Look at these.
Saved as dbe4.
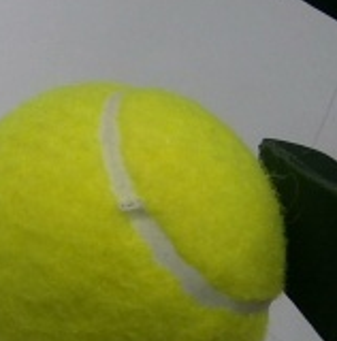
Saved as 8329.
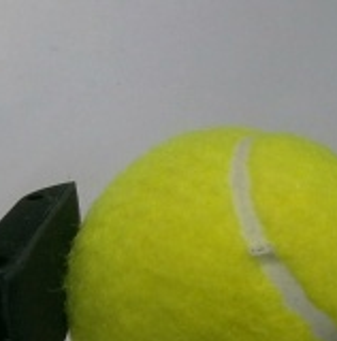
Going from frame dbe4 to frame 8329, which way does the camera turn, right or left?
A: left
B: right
A
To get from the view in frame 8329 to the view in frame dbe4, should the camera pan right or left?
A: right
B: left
A
